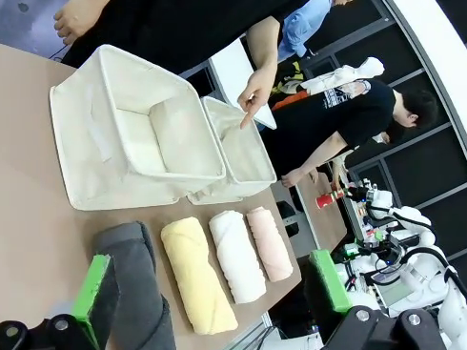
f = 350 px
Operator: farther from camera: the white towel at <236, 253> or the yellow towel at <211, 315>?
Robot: the white towel
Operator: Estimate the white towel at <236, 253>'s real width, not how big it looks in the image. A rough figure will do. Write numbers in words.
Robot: eight centimetres
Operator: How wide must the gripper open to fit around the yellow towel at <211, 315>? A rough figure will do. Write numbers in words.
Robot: seven centimetres
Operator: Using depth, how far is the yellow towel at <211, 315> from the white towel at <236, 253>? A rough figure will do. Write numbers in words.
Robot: twenty centimetres
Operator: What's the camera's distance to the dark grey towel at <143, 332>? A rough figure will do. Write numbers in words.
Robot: forty-two centimetres
